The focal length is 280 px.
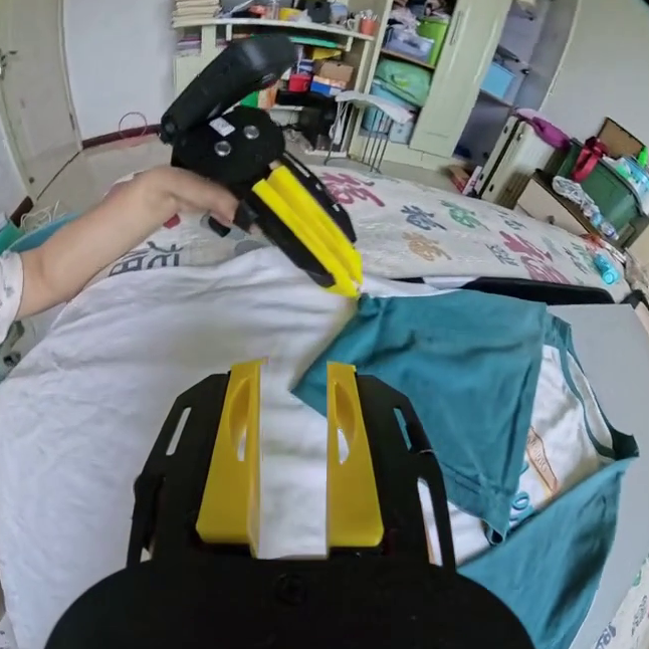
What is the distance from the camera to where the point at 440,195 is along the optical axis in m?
0.69

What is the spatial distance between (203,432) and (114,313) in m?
0.26

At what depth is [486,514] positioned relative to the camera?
0.19m

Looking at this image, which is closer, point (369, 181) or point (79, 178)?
point (369, 181)

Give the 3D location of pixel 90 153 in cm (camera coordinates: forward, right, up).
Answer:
(198.4, -221.5, 184.8)

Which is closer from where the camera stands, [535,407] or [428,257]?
[535,407]

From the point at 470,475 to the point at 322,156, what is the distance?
7.976 ft

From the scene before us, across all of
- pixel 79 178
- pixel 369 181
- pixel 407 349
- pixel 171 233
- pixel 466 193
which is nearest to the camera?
pixel 407 349

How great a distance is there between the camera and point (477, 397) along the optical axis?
271mm

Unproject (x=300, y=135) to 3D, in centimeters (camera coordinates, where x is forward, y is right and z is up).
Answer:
(229.2, -16.5, 170.5)

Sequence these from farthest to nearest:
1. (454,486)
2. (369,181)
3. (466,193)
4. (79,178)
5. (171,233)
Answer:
(466,193) > (79,178) > (369,181) > (171,233) > (454,486)

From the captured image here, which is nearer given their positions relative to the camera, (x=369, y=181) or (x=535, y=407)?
(x=535, y=407)

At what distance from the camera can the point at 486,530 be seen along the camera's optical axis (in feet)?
0.61

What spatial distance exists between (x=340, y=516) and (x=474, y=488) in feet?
0.74

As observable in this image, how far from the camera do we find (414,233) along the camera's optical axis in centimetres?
48.6

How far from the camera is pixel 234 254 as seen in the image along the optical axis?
13.44 inches

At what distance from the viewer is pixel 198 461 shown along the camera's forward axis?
0.221 feet

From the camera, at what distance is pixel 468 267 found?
0.46m

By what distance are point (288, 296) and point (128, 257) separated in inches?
8.88

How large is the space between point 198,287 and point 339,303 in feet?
0.51

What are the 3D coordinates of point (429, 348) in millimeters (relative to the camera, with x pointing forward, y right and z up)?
(291, 111, -22)

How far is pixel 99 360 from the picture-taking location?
0.21m

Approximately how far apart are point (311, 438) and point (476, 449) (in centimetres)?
16.1
